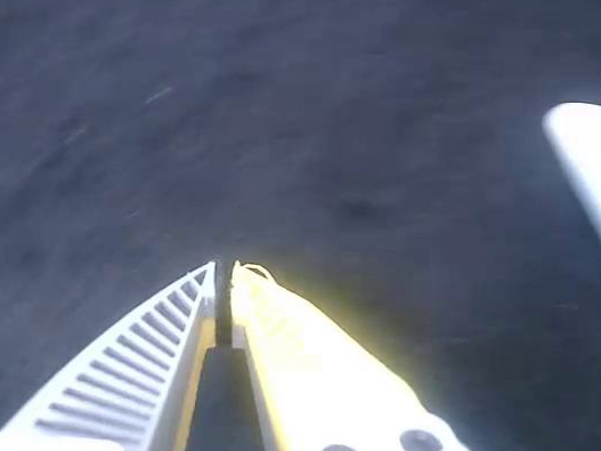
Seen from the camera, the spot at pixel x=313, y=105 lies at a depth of 6.1 inches.
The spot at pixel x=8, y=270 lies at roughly 5.8 inches from the camera.
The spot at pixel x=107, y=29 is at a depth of 6.2 inches.
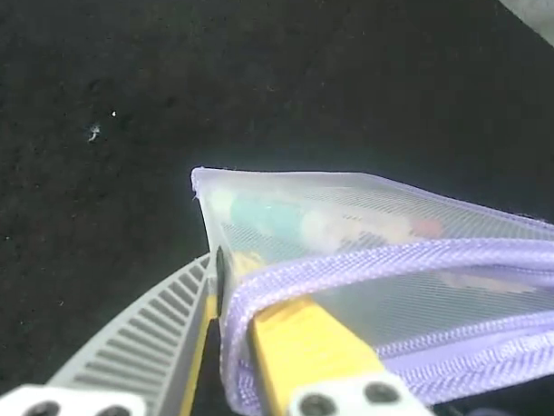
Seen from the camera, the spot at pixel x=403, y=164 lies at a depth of 12.5 inches.
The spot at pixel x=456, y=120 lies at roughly 12.9 inches from the camera.
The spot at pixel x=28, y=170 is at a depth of 10.6 inches.
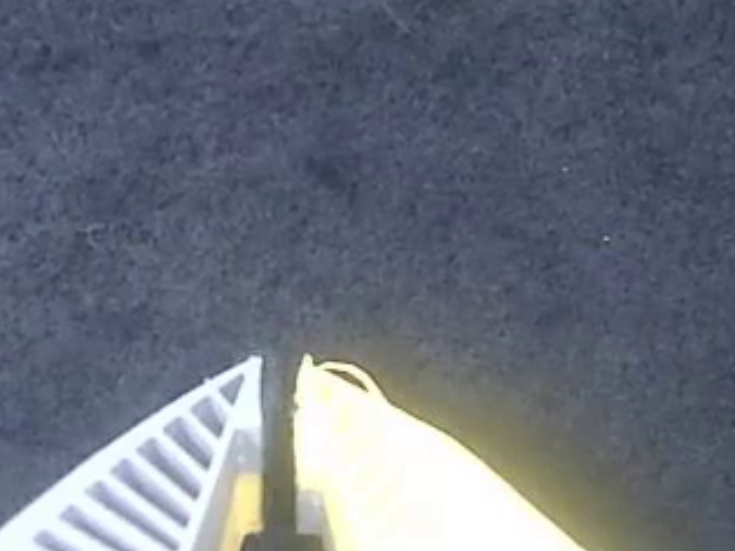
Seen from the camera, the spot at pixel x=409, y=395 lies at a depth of 5.2 inches.
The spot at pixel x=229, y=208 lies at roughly 5.4 inches from the camera.
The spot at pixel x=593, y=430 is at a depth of 5.2 inches.
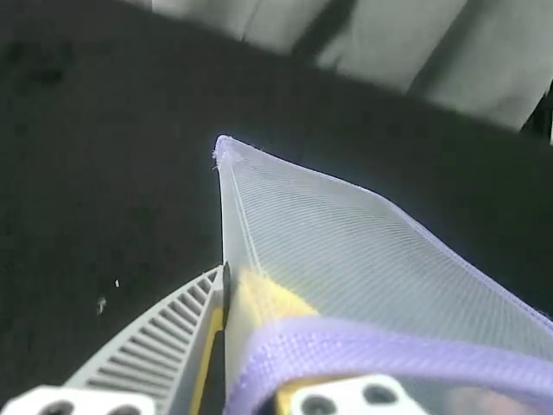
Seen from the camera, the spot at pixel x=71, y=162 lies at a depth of 12.0 inches.
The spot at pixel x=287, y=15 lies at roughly 17.9 inches from the camera.
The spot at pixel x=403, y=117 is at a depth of 13.2 inches.
